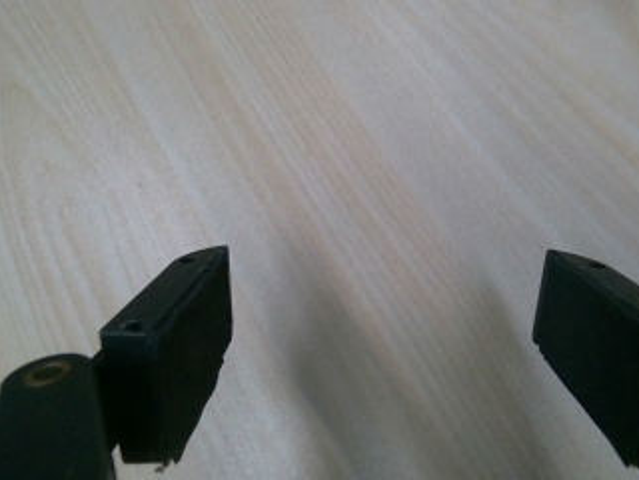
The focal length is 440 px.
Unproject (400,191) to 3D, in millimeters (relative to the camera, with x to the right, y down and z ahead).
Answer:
(24, -15, 128)

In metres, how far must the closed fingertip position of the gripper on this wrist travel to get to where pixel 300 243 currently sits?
0.027

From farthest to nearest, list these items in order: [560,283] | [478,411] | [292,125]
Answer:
1. [292,125]
2. [478,411]
3. [560,283]

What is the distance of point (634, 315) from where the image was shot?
2.57 inches

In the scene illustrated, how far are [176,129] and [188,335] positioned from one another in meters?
0.090

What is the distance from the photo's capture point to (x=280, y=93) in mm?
141

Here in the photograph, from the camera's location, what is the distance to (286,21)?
146 mm

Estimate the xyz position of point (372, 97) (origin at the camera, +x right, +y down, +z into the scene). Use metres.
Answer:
(0.017, -0.045, 0.136)

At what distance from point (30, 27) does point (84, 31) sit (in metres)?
0.021

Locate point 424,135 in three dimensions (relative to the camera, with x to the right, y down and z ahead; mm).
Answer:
(32, -32, 131)

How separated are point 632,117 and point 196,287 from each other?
0.426 feet

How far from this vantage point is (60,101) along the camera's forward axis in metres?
0.152

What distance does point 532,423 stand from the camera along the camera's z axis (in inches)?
4.35

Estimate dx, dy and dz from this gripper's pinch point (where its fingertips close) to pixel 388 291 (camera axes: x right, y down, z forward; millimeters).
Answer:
(5, 8, 11)

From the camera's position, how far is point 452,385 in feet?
0.378

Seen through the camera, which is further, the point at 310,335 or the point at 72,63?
the point at 72,63

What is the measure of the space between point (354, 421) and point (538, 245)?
71 millimetres

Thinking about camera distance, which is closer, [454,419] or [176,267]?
[176,267]

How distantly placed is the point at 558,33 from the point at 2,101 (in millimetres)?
187

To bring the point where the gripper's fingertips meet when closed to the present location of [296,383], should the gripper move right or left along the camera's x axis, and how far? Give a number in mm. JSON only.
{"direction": "left", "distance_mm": 21}

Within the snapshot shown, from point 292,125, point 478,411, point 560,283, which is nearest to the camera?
point 560,283

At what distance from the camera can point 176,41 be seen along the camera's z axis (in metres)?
0.151

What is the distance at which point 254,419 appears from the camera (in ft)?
0.398

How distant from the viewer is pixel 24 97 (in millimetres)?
155

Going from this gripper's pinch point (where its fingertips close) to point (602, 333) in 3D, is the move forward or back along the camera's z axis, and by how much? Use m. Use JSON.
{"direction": "back", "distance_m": 0.040}

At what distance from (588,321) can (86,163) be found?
0.148 metres

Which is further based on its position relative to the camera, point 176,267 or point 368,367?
point 368,367
